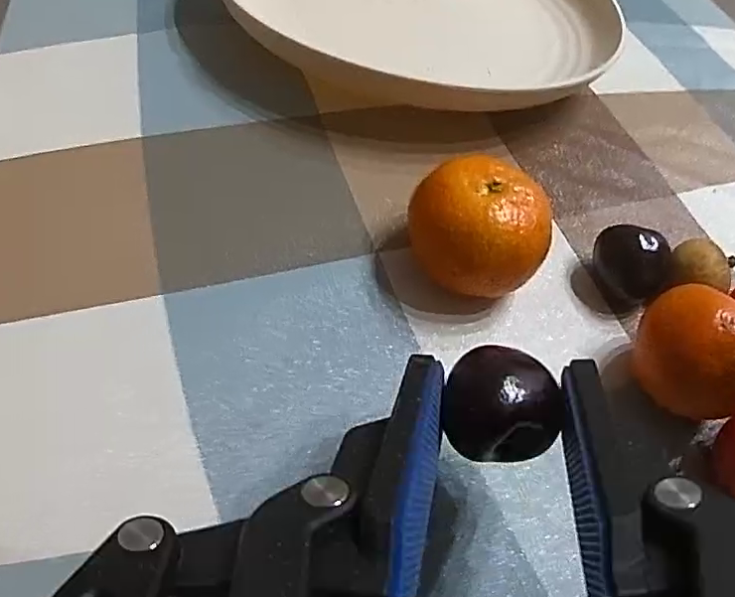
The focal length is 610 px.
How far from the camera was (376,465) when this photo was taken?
9.0cm

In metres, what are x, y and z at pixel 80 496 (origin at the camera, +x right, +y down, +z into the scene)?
(-0.080, 0.055, 0.148)

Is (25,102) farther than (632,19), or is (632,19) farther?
(632,19)

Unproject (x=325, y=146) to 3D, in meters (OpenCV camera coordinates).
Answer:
(-0.018, -0.059, 0.235)

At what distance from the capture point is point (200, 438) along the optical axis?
164 mm

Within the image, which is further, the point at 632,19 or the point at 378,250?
the point at 632,19

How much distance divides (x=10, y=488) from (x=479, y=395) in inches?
5.18

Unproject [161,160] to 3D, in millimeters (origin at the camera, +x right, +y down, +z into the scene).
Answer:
(-79, -49, 217)

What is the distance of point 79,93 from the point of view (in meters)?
0.230

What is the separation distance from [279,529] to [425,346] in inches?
4.75

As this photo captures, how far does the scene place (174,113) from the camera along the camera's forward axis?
0.761ft

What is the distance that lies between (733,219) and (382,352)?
0.615ft

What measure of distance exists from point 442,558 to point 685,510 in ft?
0.321

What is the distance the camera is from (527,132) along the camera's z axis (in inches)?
10.26

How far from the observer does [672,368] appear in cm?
16.6

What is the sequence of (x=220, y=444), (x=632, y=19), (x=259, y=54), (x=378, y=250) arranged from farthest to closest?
(x=632, y=19), (x=259, y=54), (x=378, y=250), (x=220, y=444)

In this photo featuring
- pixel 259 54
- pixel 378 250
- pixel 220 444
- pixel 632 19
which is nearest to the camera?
pixel 220 444

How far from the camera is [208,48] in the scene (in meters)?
0.259

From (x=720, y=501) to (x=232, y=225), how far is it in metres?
0.173

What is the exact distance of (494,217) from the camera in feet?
0.587

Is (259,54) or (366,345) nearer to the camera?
(366,345)

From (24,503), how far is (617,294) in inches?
8.21

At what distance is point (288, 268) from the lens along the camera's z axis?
20.0 cm
